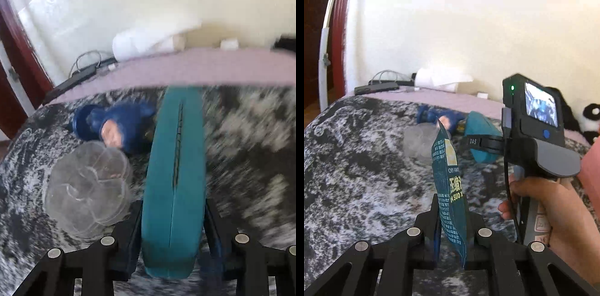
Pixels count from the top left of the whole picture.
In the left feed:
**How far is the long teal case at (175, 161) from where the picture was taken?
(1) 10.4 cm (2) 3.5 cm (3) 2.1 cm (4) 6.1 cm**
(1) 10.4 cm

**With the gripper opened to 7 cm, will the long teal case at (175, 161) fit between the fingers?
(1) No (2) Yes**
(2) Yes

